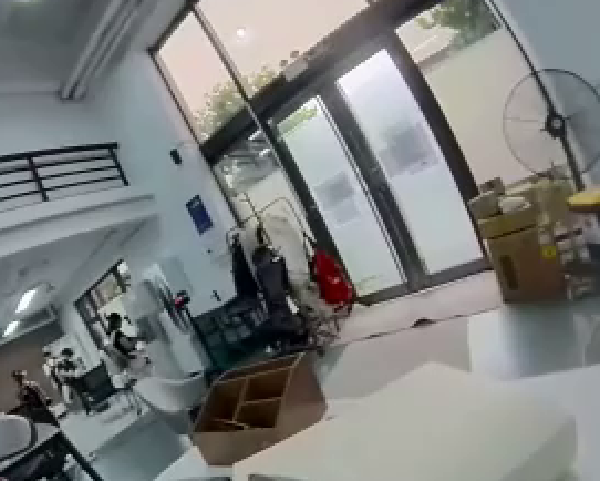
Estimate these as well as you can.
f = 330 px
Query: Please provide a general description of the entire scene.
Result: The view is tilted and shows a tall white room with large glass doors and windows, beyond which some greenery is visible. A brown compartmented organizer stands in the foreground near a large pale surface, while cardboard boxes and a round fan are on the right. On the left, there are chairs, desks and several figures in the background beneath a railed upper level.
Query: Give me the range from the camera to the surface at <361, 455>. In meters, please. Answer in a sentence.
Result: From the viewpoint of this photo, the surface at <361, 455> is 0.31 m away.
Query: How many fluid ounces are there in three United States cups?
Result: Three United States cups contain 24 United States fluid ounces.
Query: What distance separates the point at <255, 404> from the camera, in meters? Answer in a sentence.
Result: Measured from the camera, the point at <255, 404> is 0.48 m away.
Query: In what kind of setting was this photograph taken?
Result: The photograph was taken indoors, in a bright, high-ceilinged workspace that resembles an office or workshop.
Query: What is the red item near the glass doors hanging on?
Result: The red item appears to be hanging on a rack that also holds dark and pale garments.
Query: Please tell me the depth of the surface at <435, 140> as seen from the camera. In meters, please. Answer in a sentence.
Result: The camera sees the surface at <435, 140> at a depth of 3.05 m.
